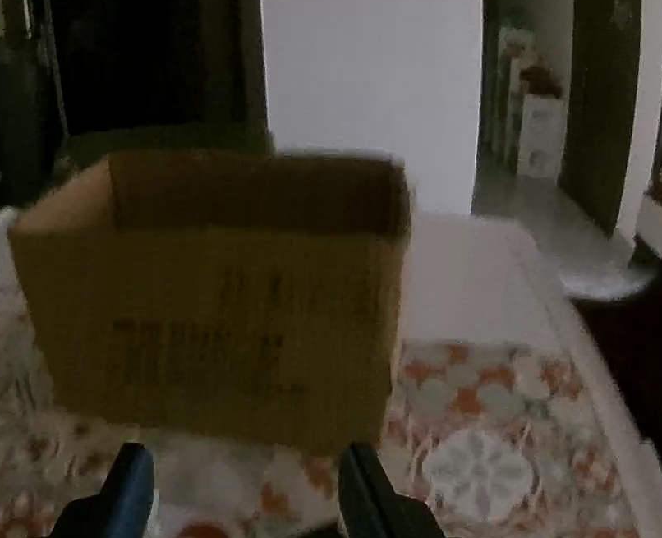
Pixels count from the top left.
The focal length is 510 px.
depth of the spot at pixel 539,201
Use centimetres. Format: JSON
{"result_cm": 298.0}
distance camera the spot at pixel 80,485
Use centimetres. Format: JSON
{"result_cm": 26.6}
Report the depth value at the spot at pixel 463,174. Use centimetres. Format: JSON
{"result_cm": 142.2}
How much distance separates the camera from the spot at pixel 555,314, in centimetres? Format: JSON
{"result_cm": 46.2}
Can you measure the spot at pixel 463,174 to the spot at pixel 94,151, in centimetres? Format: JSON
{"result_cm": 103.2}
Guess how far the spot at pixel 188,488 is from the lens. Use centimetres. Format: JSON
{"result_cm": 27.5}
